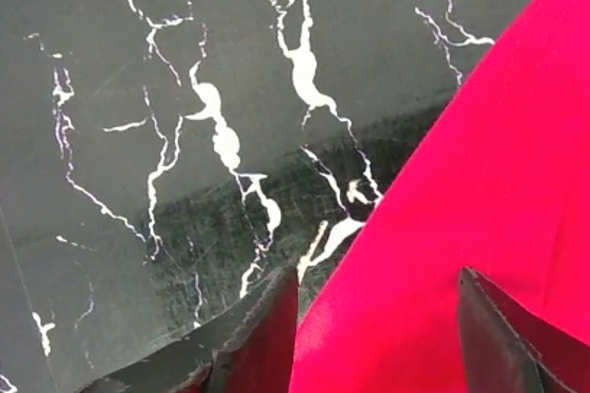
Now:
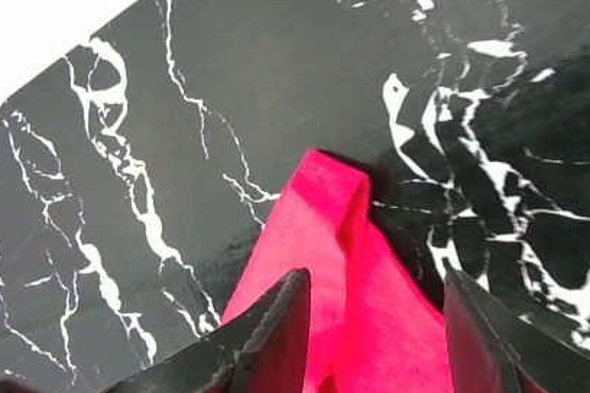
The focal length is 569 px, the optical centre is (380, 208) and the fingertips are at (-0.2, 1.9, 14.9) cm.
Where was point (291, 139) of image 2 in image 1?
out of view
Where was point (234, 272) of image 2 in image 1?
[410, 130]
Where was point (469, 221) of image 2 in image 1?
out of view
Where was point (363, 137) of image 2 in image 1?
out of view
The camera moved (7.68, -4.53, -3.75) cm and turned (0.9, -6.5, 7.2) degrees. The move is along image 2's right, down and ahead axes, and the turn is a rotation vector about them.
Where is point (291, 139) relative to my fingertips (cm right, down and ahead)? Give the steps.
Same point in image 1: out of view, so can't triangulate
Estimated depth ≈ 19.0 cm
Right of the camera = (x - centre x) × depth / focal length = (291 - 380) × 19.0 / 569 = -3.0 cm
Down from the camera = (y - centre y) × depth / focal length = (139 - 208) × 19.0 / 569 = -2.3 cm
Offset = (right, down, depth) - fingertips = (-3.0, -2.3, 19.0) - (-0.2, 1.9, 14.9) = (-2.8, -4.2, 4.1) cm
Would closing now pinch that exact spot? no
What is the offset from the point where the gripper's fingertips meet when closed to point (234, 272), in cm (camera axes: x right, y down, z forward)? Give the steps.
Same point in image 1: (410, 130)
Lens distortion: small
Corrected for the turn = (410, 130) rotated by (-0.9, 6.5, -7.2) degrees = (465, 131)
Parallax in x = 465 - 234 = 231 px
Pixels from centre = 465 - 380 = 85 px
Depth = (focal length × move right - pixels from centre × move ahead) / parallax = (569 × 7.68 - 85 × (-3.75)) / 231 = (4369.92 - (-318.75)) / 231 = 4688.67 / 231 = 20.3 cm
Right of the camera = (x - centre x) × depth / focal length = (234 - 380) × 20.3 / 569 = -5.2 cm
Down from the camera = (y - centre y) × depth / focal length = (272 - 208) × 20.3 / 569 = 2.3 cm
Offset = (right, down, depth) - fingertips = (-5.2, 2.3, 20.3) - (-0.2, 1.9, 14.9) = (-5.0, 0.4, 5.4) cm
Would closing now pinch that exact spot? no
